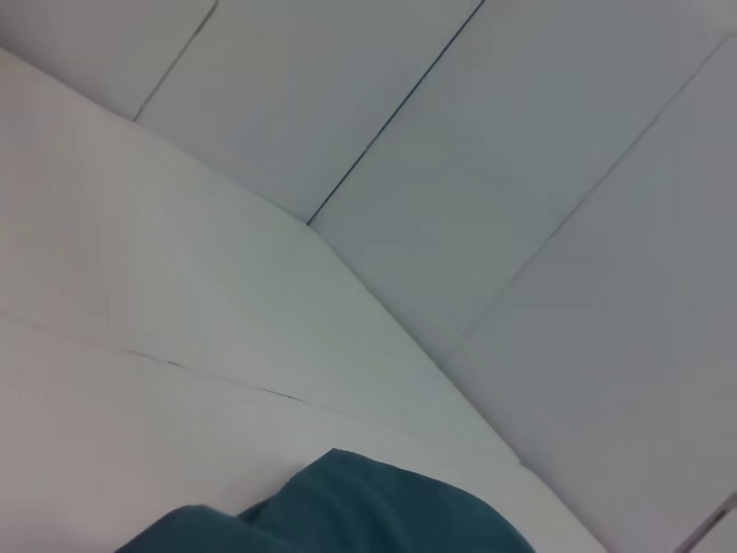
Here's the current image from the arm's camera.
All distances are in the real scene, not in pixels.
Between point (559, 168) and point (218, 387), the distance is 728 mm.
Relative to the camera, point (218, 387) sits at a depth of 476 mm.
The segment joining point (129, 303) and point (385, 248) has a length of 732 mm.
Along the optical axis, point (385, 248) lies beyond point (167, 318) by 677 mm.
In camera coordinates, point (559, 168) has a depth of 1043 mm.
The distance between the lens and point (519, 198) is 1068 mm.
